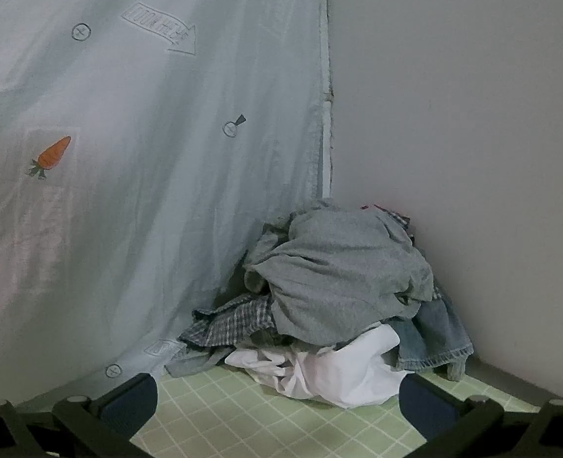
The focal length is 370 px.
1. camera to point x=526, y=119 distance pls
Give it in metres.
Around 0.456 m.
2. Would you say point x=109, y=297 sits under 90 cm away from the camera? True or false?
true
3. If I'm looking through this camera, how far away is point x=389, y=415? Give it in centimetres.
It's roughly 44.9 cm from the lens.
